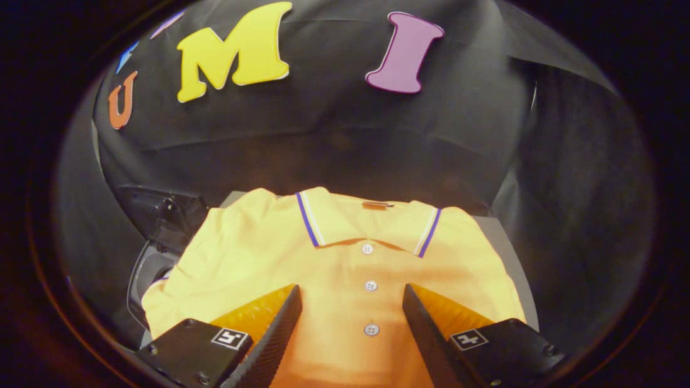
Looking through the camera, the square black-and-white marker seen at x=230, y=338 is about 5.2 cm away.
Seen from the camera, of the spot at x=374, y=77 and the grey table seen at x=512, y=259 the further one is the spot at x=374, y=77.
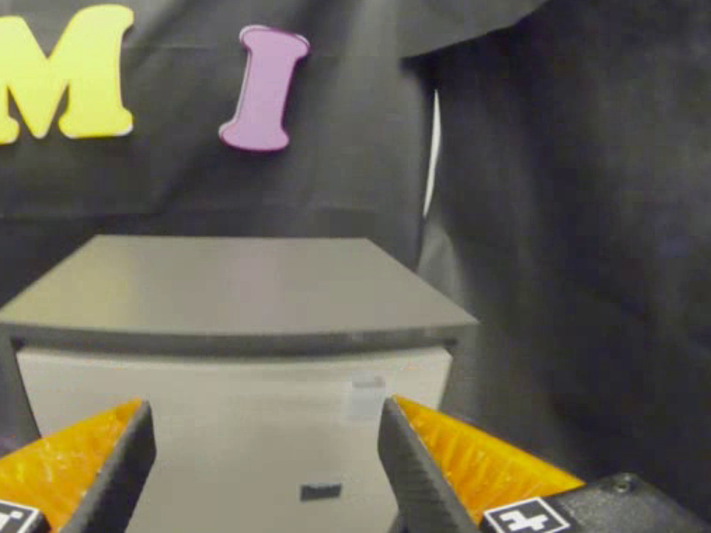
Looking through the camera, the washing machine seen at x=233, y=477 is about 31.8 cm away.
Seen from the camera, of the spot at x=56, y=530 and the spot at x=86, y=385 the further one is the spot at x=86, y=385.
